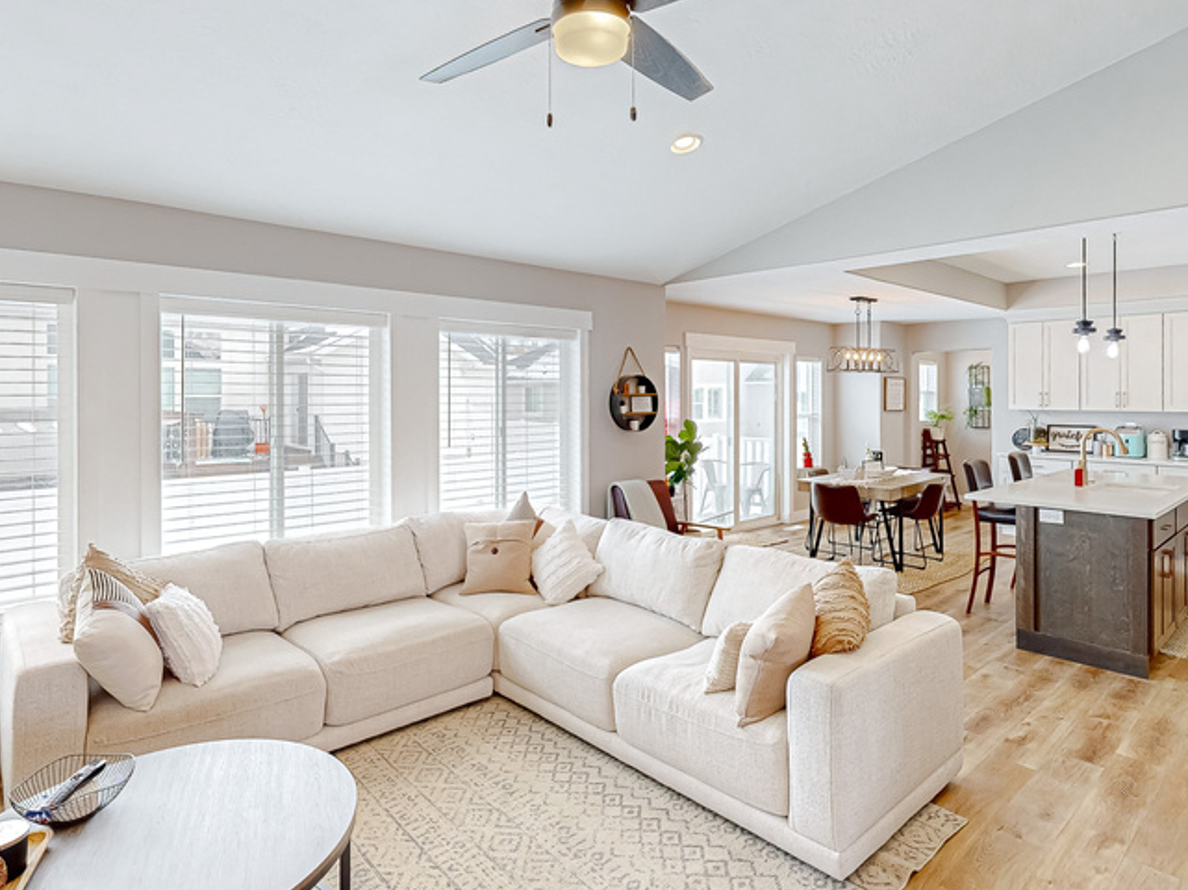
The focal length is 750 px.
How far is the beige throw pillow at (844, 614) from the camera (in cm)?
255.7
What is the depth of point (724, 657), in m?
2.621
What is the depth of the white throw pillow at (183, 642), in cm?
281.4
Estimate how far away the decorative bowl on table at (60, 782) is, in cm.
196.0
